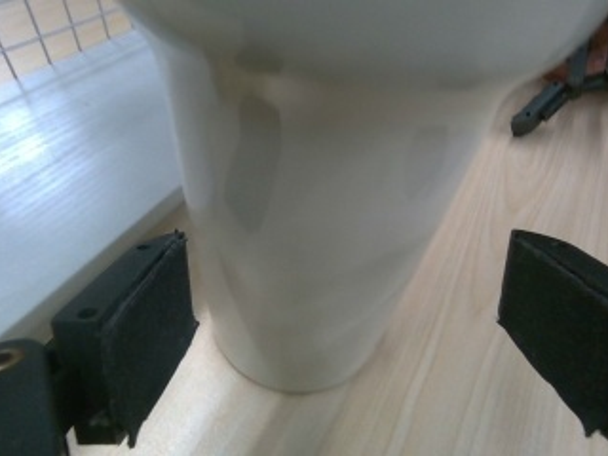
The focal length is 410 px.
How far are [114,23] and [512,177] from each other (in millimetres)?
352

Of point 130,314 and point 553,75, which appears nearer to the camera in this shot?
point 130,314

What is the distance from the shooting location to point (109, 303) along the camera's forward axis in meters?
0.066

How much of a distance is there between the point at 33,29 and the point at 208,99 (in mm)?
364

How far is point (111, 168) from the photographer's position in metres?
0.224

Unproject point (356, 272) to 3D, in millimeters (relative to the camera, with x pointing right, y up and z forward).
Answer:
(14, -12, 114)

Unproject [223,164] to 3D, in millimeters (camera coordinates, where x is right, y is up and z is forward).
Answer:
(-18, 15, 94)

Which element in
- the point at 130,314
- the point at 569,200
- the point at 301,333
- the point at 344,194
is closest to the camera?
the point at 130,314

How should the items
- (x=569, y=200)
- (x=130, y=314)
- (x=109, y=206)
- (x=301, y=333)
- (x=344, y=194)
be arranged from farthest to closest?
(x=569, y=200) → (x=109, y=206) → (x=301, y=333) → (x=344, y=194) → (x=130, y=314)

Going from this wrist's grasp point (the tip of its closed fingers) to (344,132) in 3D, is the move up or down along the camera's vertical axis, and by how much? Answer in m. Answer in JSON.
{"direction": "up", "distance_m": 0.026}

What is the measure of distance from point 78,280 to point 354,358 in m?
0.124

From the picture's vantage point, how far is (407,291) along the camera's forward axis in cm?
20.8

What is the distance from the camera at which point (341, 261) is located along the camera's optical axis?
109 millimetres

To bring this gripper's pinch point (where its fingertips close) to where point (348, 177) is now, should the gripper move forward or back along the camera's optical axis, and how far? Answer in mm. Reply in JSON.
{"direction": "back", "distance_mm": 25}

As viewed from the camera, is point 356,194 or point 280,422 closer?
point 356,194

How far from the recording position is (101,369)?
0.063 meters

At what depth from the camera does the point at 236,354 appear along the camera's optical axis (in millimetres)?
163

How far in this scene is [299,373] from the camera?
15.6cm

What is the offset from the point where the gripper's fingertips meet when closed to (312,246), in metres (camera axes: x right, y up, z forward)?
(-0.008, 0.003, -0.009)

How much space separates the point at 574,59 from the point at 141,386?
0.337 meters

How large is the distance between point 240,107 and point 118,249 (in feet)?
0.465

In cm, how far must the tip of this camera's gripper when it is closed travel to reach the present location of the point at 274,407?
8.5

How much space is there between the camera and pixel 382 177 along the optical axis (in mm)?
90

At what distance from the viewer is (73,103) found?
0.260 meters

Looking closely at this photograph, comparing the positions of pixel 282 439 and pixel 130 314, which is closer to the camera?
pixel 130 314

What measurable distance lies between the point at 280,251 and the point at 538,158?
0.262 meters

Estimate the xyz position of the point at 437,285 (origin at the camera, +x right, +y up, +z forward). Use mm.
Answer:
(69, -30, 212)
